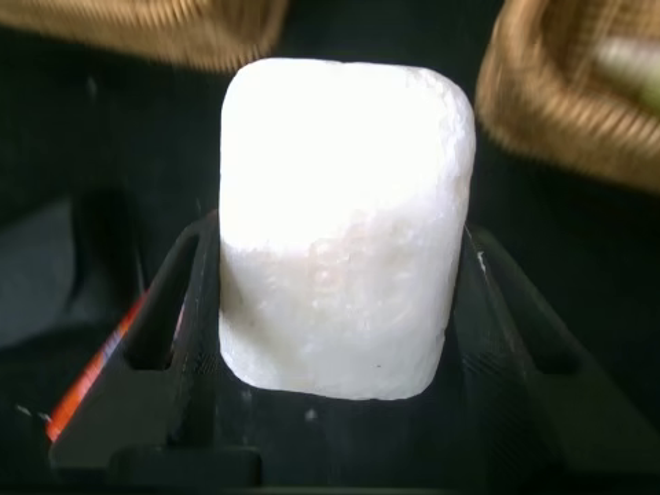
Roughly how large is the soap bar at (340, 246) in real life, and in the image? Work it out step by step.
Actual span ≈ 9.0 cm
Opposite edges: (330, 396), (353, 64)
Span in the image = √((353 - 330)² + (396 - 64)²) = 333 px
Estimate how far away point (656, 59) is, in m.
0.153
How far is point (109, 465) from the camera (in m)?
0.067
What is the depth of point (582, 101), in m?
0.126
